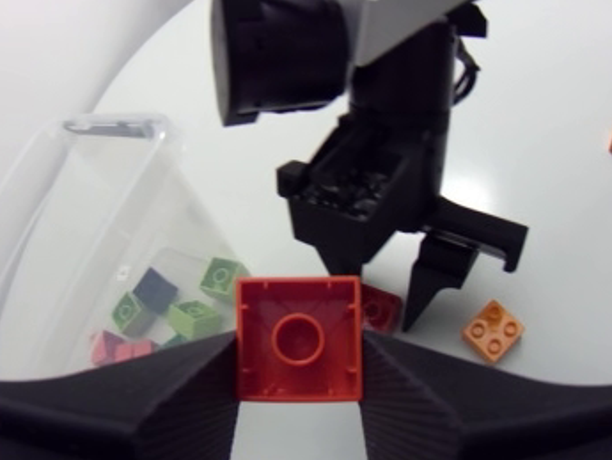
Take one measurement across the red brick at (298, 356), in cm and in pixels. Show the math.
Physical size ≈ 3.2 cm
Edges: (298, 277), (298, 402)
Size in the image = 402 - 277 = 125 px
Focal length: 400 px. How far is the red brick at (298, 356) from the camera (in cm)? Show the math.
Depth = focal length · physical size / size in the image = 400 · 3.2 / 125 = 10.2 cm
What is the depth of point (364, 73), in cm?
18.4
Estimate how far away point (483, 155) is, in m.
0.322
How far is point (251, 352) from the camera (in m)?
0.100
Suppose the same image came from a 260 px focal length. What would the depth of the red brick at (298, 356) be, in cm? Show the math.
Depth = focal length · physical size / size in the image = 260 · 3.2 / 125 = 6.7 cm
